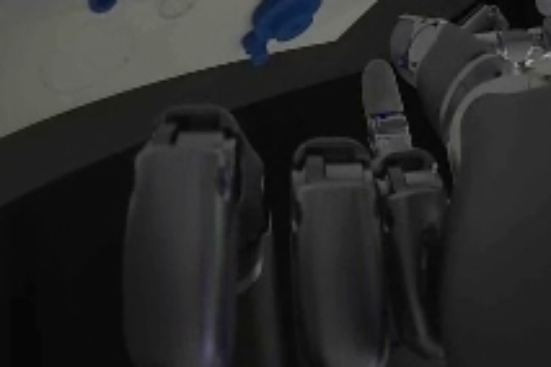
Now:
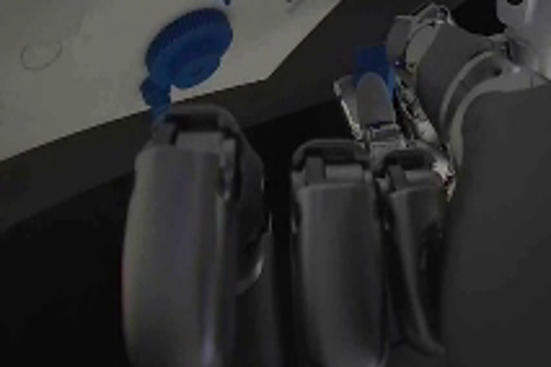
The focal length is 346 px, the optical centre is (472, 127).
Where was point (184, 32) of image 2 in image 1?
out of view
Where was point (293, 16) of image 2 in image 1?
out of view
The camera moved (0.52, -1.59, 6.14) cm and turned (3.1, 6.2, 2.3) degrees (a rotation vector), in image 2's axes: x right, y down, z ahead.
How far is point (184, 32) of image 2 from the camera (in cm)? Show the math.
In image 1: out of view, so can't triangulate
Depth by eye: about 16.3 cm
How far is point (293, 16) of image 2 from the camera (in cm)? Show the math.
In image 1: out of view, so can't triangulate
Depth by eye: about 27.7 cm
